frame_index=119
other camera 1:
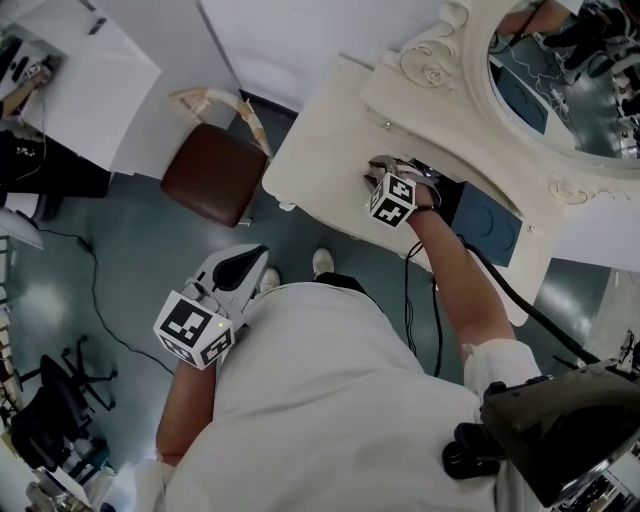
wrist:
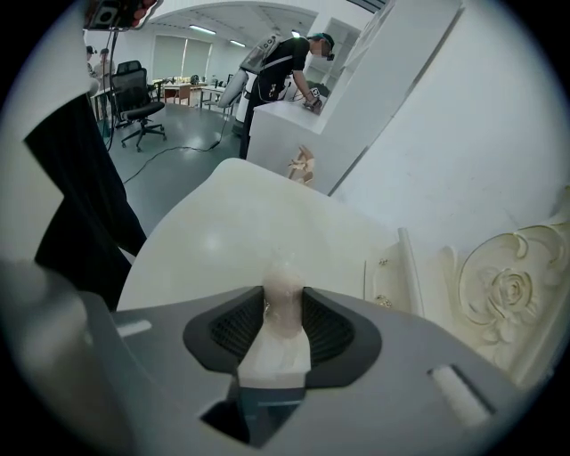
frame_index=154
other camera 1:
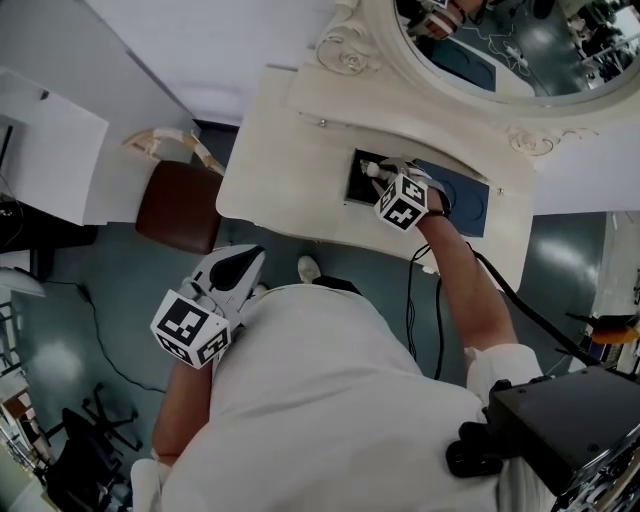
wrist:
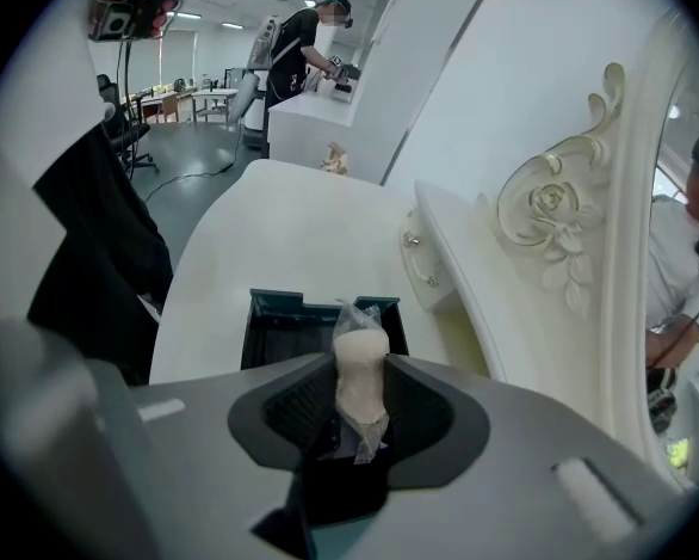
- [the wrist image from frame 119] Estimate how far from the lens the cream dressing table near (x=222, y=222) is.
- Approx. 172 mm
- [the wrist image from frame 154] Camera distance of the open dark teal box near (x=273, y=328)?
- Approx. 170 mm
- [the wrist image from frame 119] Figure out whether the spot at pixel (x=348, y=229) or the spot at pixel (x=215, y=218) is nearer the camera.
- The spot at pixel (x=215, y=218)
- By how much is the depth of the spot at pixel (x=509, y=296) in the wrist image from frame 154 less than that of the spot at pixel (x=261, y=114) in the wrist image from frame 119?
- 405 mm
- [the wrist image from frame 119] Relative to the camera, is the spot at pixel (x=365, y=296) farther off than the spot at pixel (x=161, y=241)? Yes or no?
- Yes
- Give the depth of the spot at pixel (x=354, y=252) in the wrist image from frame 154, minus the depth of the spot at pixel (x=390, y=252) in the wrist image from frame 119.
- 88 mm
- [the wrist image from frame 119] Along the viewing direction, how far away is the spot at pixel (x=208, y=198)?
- Approx. 184 mm
